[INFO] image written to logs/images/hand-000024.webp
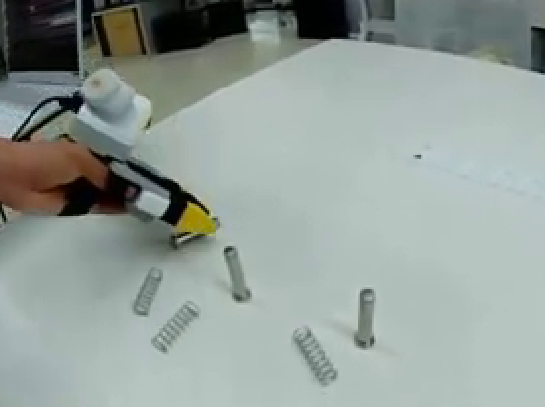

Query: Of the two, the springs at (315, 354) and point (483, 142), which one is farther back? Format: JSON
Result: {"answer": "point (483, 142)"}
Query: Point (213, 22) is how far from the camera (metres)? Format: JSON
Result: {"answer_m": 4.925}
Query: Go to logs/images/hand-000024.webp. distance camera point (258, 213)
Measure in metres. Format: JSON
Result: {"answer_m": 0.492}
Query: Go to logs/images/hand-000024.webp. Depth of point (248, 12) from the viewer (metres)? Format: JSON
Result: {"answer_m": 5.173}
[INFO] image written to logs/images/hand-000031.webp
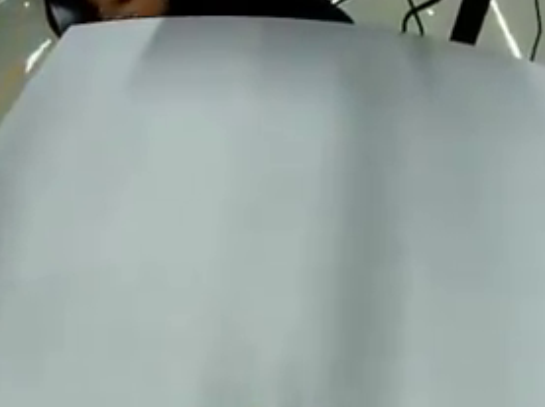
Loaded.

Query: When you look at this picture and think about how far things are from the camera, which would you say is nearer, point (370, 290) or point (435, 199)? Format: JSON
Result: {"answer": "point (370, 290)"}
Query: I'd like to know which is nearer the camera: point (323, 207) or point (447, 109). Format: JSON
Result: {"answer": "point (323, 207)"}
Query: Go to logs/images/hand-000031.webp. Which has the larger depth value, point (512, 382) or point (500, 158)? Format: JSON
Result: {"answer": "point (500, 158)"}
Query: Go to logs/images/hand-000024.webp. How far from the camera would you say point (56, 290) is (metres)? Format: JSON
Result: {"answer_m": 0.424}
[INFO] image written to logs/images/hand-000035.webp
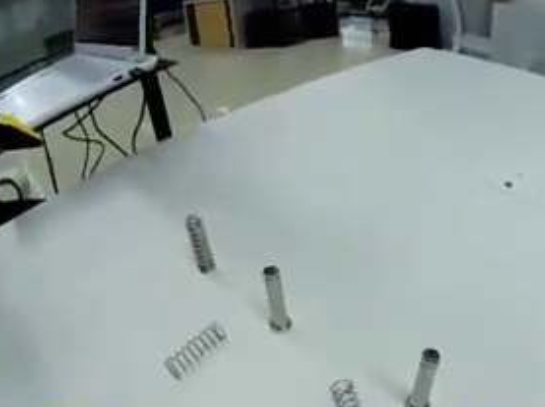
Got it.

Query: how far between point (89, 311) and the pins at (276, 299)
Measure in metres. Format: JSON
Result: {"answer_m": 0.187}
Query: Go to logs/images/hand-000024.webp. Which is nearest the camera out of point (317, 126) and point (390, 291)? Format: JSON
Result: {"answer": "point (390, 291)"}
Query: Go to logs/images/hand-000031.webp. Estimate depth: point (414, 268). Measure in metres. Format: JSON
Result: {"answer_m": 0.221}
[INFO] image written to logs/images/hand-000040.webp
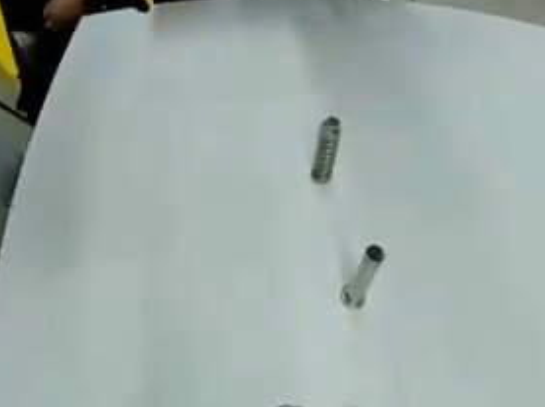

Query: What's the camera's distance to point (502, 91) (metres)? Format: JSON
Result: {"answer_m": 0.429}
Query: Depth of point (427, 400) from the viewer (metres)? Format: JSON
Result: {"answer_m": 0.224}
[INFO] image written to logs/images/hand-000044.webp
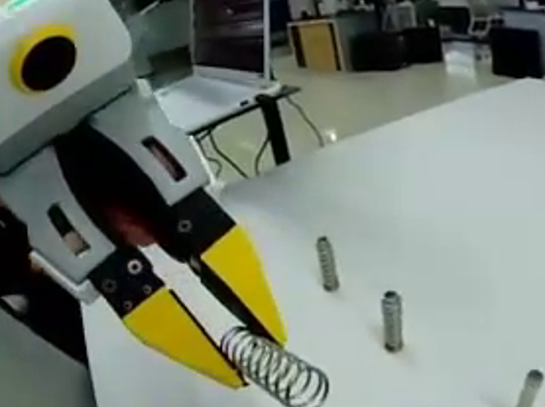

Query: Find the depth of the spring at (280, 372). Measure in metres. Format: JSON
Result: {"answer_m": 0.139}
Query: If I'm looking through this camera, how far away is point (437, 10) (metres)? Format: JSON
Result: {"answer_m": 4.809}
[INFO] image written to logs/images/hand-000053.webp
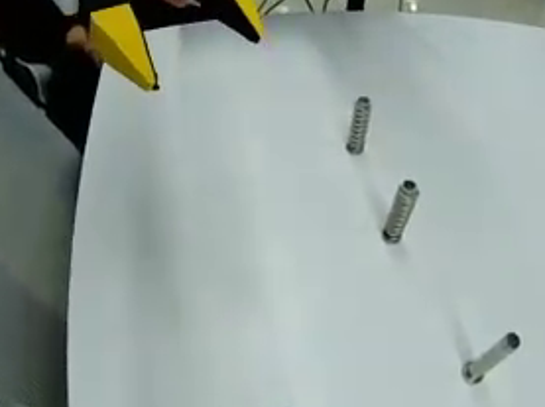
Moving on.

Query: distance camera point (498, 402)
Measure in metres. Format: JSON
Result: {"answer_m": 0.228}
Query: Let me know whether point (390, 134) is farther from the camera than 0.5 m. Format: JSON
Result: {"answer": false}
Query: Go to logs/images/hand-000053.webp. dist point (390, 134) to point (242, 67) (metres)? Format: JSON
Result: {"answer_m": 0.199}
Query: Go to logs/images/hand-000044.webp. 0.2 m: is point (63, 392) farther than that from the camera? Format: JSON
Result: {"answer": true}
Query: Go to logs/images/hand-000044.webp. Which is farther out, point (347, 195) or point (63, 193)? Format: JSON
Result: {"answer": "point (347, 195)"}
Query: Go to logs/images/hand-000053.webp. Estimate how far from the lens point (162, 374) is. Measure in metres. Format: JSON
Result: {"answer_m": 0.246}
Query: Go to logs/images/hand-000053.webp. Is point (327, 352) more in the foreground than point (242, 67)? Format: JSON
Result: {"answer": true}
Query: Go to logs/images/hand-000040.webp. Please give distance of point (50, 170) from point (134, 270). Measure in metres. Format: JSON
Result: {"answer_m": 0.135}
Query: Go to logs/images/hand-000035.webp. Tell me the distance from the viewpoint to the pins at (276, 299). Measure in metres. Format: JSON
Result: {"answer_m": 0.296}
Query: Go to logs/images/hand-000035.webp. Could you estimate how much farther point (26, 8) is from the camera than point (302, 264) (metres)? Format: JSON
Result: {"answer_m": 4.370}
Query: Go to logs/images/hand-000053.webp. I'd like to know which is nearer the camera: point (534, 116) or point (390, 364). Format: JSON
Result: {"answer": "point (390, 364)"}
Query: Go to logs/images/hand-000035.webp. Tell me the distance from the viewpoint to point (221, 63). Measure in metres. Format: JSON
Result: {"answer_m": 4.514}
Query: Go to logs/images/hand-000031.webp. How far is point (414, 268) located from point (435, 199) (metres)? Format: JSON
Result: {"answer_m": 0.052}
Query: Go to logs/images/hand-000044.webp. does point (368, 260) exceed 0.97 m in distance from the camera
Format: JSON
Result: {"answer": false}
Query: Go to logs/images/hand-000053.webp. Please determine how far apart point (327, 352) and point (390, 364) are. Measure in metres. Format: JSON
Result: {"answer_m": 0.043}
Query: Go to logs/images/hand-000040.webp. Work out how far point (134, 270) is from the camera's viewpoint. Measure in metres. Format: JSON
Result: {"answer_m": 0.271}
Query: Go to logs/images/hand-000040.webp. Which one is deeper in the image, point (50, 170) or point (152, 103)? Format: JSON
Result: {"answer": "point (152, 103)"}
